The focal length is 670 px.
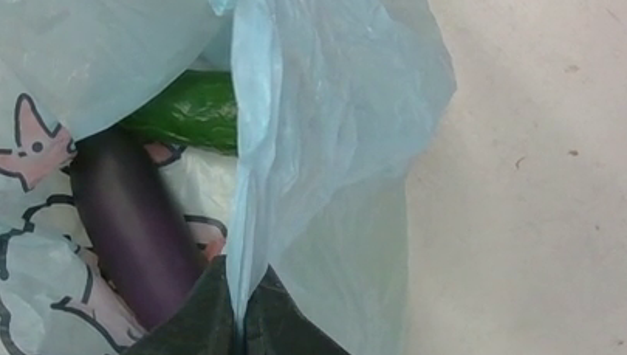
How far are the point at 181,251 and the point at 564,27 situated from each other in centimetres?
24.2

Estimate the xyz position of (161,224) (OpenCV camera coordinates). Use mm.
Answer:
(-81, 25, 351)

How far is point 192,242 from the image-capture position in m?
0.366

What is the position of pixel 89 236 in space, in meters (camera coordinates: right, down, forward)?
(-0.121, 0.032, 0.352)

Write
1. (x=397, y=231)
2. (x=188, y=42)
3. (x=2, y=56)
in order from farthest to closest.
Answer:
(x=397, y=231)
(x=188, y=42)
(x=2, y=56)

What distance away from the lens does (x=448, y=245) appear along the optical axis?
0.382 meters

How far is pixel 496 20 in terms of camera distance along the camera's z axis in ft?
1.258

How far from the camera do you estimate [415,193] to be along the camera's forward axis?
0.383m

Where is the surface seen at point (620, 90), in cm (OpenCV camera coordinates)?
(16.6, -4.7, 38.2)

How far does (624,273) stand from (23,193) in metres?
0.319

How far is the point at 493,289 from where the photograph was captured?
1.252ft

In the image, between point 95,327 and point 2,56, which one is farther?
point 95,327

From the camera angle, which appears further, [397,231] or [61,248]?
[397,231]

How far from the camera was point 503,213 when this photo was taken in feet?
1.254

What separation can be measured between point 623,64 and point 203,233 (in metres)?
0.249

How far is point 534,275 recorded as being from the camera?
381 millimetres

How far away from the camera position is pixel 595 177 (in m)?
0.381

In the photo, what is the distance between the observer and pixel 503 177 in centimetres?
38.2

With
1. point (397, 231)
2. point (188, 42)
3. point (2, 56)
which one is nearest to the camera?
point (2, 56)

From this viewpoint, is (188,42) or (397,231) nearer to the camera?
(188,42)

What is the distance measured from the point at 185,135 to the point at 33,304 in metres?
0.117

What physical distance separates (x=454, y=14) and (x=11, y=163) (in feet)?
0.813
